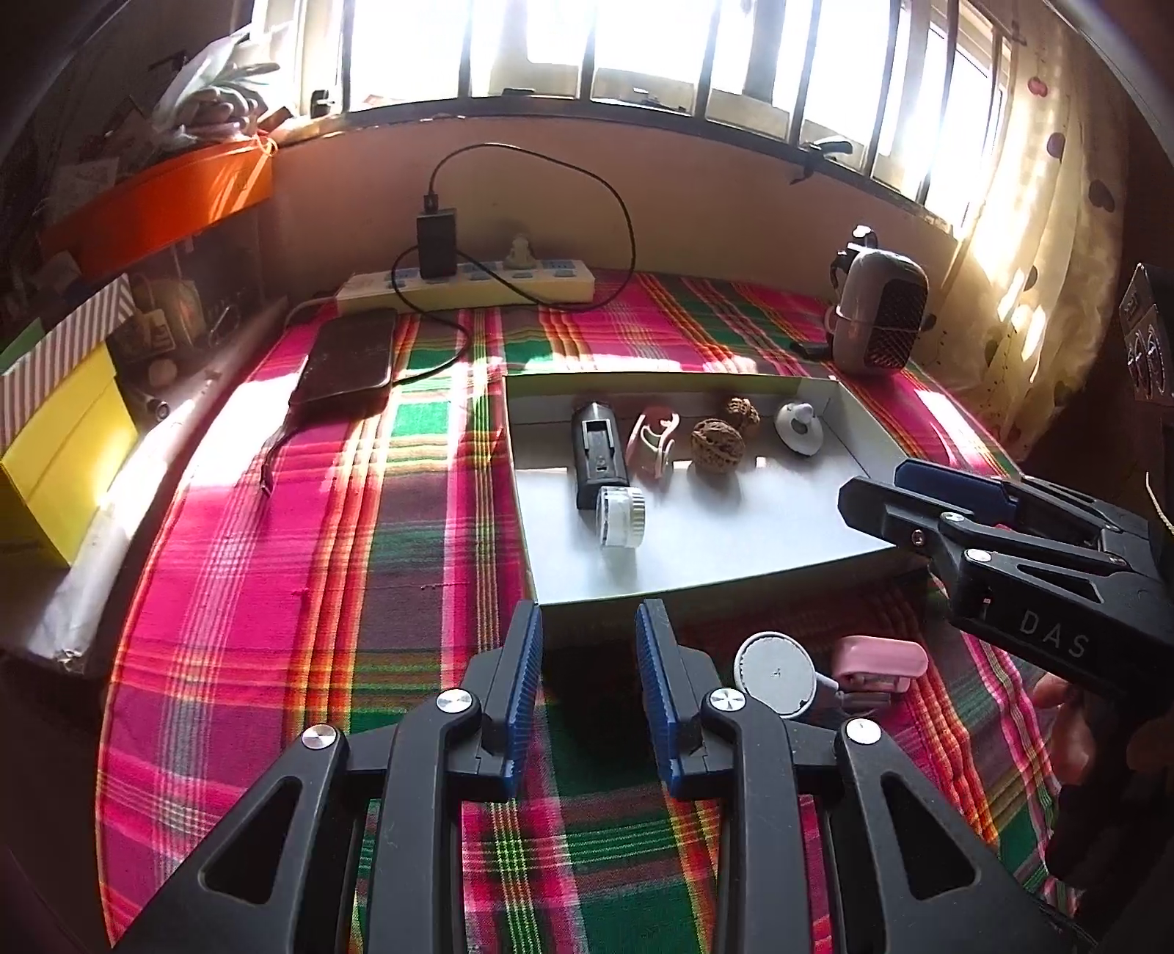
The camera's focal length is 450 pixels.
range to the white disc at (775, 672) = 14.0 centimetres
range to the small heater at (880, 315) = 33.1 centimetres
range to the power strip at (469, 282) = 38.6 centimetres
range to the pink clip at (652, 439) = 25.2 centimetres
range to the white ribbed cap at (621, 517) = 19.3 centimetres
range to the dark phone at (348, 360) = 29.3 centimetres
